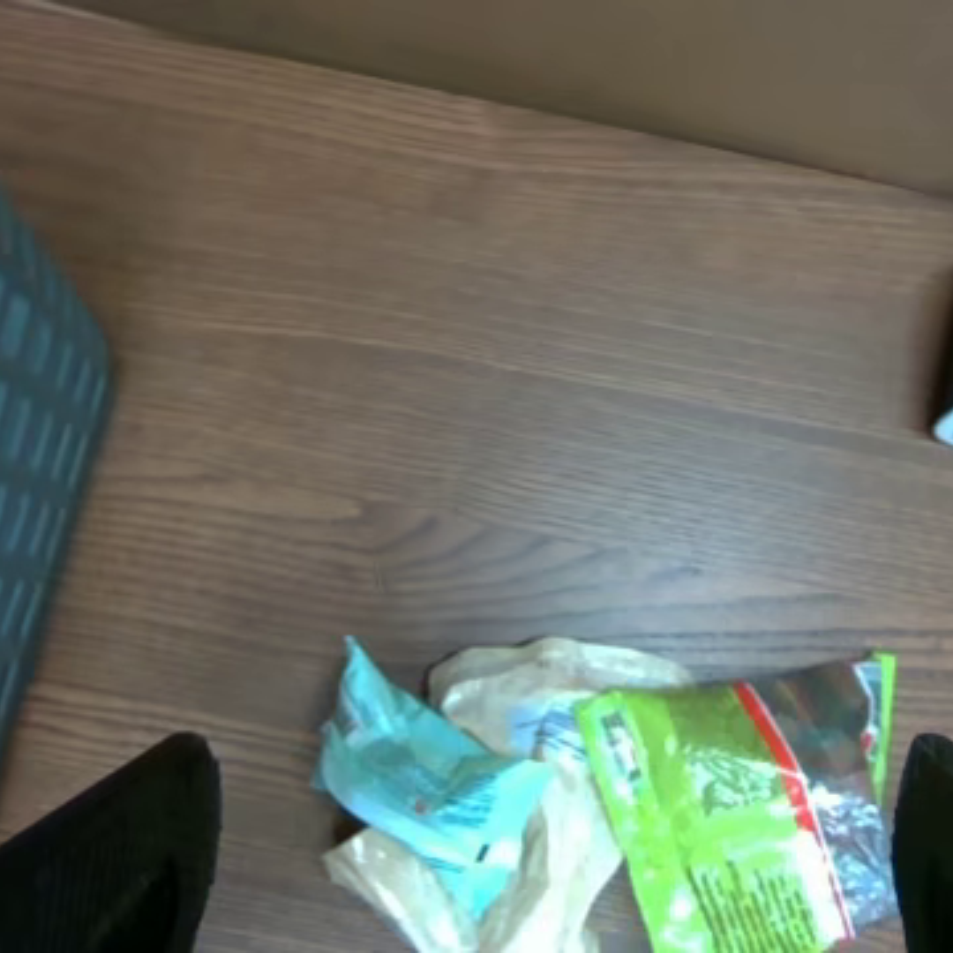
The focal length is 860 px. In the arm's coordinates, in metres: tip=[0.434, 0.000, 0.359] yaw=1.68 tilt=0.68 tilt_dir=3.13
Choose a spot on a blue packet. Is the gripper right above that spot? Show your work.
Blue packet: at (416, 779)
Going straight down, the gripper lands at: (471, 694)
Gap right in the picture: about -0.023 m
Gap up in the picture: about -0.036 m
Picture right, in the arm's axes = (cos(yaw), sin(yaw)) = (cos(1.68), sin(1.68)) = (-0.109, 0.994)
Picture up, in the arm's axes = (-sin(yaw), cos(yaw)) = (-0.994, -0.109)
Move = gap right * picture right + gap up * picture up = -0.023 * (-0.109, 0.994) + (-0.036) * (-0.994, -0.109) = (0.038, -0.019) m
New position = tip + move = (0.434, 0.000) + (0.038, -0.019) = (0.472, -0.019) m
Distance to move = sqrt(0.038^2 + (-0.019)^2) = 0.042 m
Lined up (within 0.02 m)? 0.042 >= 0.02, so no
